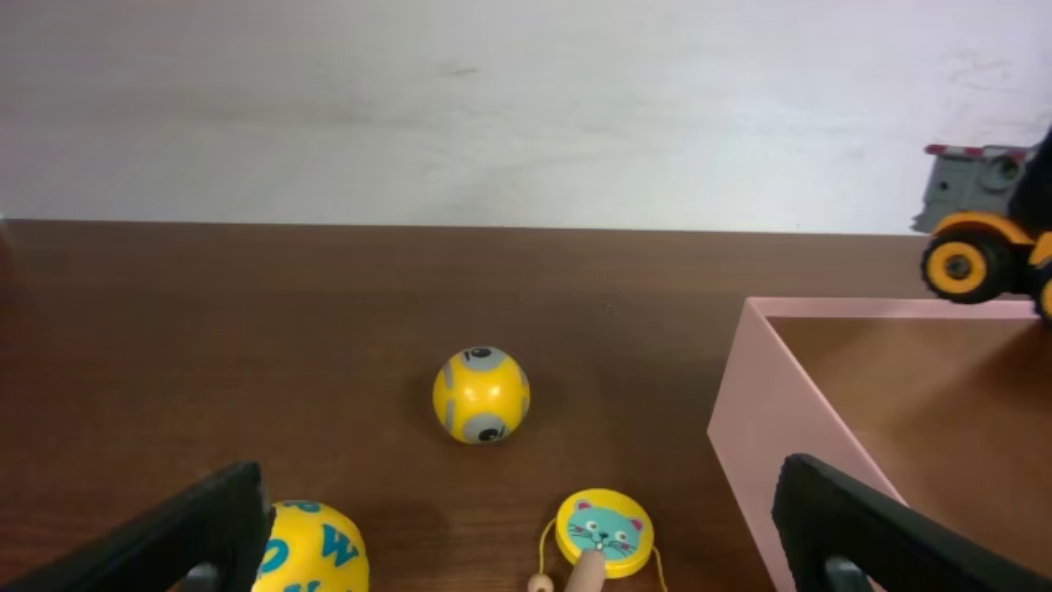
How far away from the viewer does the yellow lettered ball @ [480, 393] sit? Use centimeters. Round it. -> I'd say 30 centimeters.
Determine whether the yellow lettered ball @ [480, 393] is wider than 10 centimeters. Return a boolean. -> False
